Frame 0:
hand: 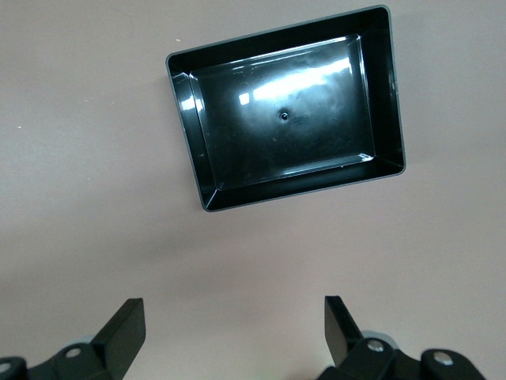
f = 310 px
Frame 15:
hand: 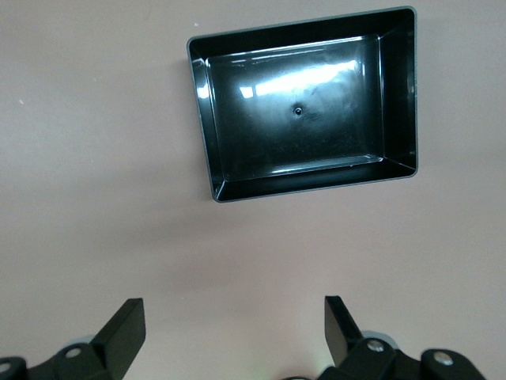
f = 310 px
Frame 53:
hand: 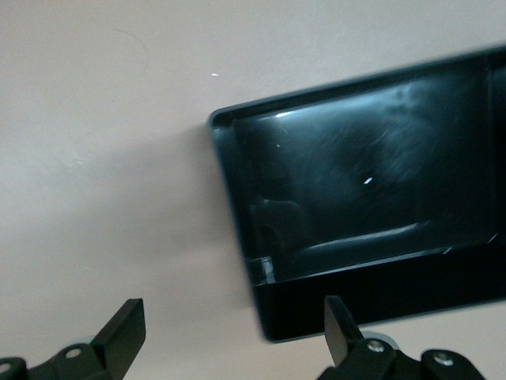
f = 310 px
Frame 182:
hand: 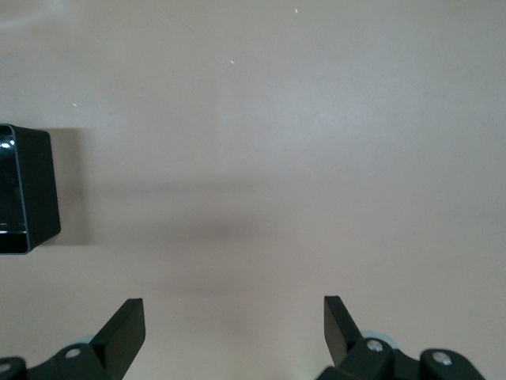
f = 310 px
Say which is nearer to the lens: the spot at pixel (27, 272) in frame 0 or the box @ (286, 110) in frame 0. The box @ (286, 110) in frame 0.
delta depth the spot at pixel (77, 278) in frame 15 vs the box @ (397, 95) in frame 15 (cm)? 11.8 cm.
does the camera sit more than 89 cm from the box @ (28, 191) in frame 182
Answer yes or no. No.
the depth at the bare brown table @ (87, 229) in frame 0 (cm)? 60.5 cm.
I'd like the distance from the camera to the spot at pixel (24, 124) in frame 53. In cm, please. 36.8 cm.
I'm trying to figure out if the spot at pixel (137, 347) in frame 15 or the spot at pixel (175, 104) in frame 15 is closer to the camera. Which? The spot at pixel (137, 347) in frame 15.
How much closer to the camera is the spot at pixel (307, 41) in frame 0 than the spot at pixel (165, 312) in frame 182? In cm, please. 18.4 cm.
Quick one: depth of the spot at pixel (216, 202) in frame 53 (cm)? 38.7 cm.
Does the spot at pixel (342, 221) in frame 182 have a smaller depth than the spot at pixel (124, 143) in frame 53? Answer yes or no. No.
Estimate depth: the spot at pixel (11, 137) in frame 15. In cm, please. 54.7 cm.
